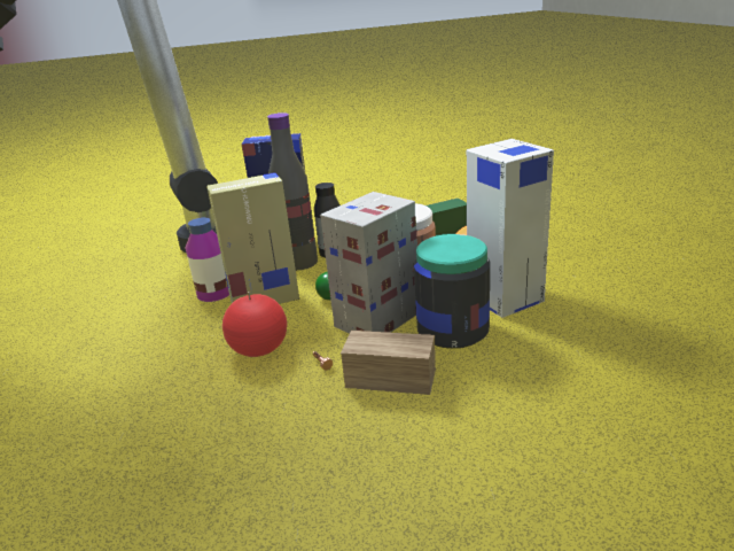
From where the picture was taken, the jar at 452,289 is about 659 millimeters away.
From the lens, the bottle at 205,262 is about 826 millimeters away.
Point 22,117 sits 2365 millimeters from the camera.
